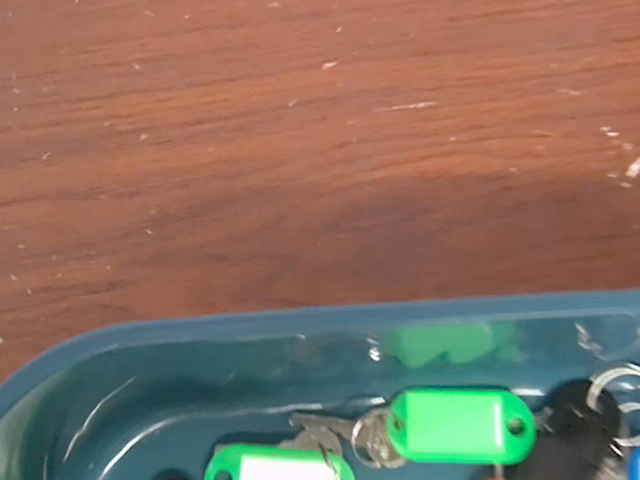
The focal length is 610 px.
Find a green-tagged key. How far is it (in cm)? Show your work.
Location: (444, 425)
Edge pixels: (387, 423), (535, 428)
Size in the image = √((535 − 387)² + (428 − 423)²) = 148 px
Actual size ≈ 4.9 cm
Distance = focal length × actual size ÷ size in the image = 610 × 4.9 ÷ 148 = 20.2 cm
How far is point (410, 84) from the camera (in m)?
0.241
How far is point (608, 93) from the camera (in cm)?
24.5
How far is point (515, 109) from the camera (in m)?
0.241
